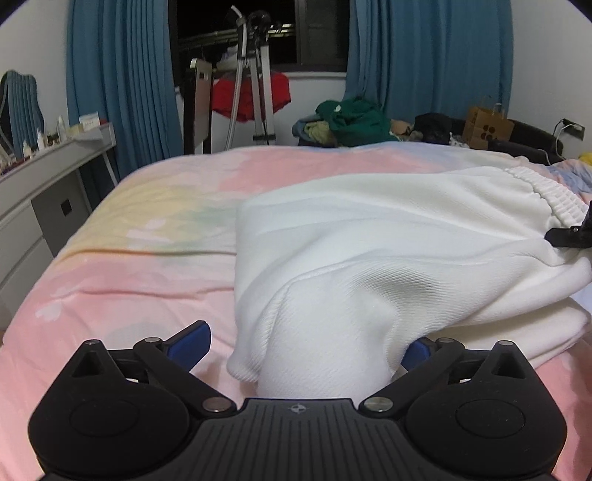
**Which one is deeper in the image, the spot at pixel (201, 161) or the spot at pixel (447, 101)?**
That would be the spot at pixel (447, 101).

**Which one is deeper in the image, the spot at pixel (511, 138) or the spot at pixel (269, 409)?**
That would be the spot at pixel (511, 138).

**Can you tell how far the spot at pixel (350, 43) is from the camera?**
Looks like 1.25 m.

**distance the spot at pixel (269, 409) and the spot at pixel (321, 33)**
About 1.99 m apart.

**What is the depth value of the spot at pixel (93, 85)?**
About 1.16 m.

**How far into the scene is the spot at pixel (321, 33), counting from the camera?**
Close to 1.35 m.

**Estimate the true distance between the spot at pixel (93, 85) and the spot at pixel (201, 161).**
The distance is about 1.63 m.

